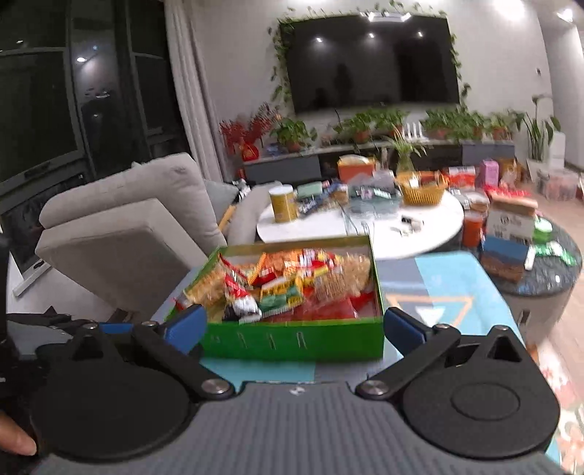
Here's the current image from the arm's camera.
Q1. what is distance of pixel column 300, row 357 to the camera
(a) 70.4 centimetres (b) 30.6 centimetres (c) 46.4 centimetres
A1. b

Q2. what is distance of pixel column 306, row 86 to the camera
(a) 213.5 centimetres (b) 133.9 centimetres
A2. a

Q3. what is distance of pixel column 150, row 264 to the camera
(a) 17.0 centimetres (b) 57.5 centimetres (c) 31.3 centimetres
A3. b

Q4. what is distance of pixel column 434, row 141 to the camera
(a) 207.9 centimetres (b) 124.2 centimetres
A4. a

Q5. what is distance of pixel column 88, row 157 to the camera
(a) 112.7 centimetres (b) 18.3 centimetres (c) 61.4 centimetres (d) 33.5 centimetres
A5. a

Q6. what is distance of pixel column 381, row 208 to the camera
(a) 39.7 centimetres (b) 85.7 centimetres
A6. b

